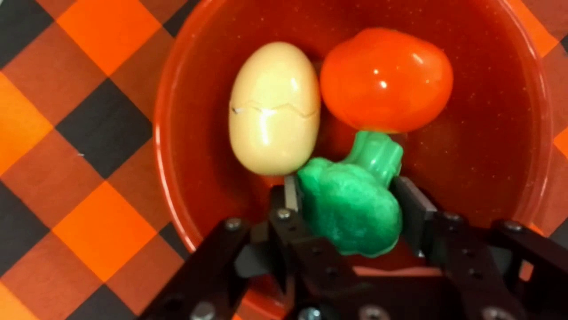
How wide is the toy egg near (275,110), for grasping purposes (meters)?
about 0.043 m
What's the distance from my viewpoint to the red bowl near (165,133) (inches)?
about 5.7 in
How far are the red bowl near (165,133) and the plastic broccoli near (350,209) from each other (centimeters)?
about 8.9 cm
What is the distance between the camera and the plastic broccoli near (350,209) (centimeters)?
about 14.4 cm
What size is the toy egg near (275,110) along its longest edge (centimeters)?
about 6.3 cm
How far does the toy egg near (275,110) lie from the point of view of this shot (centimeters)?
about 14.5 cm
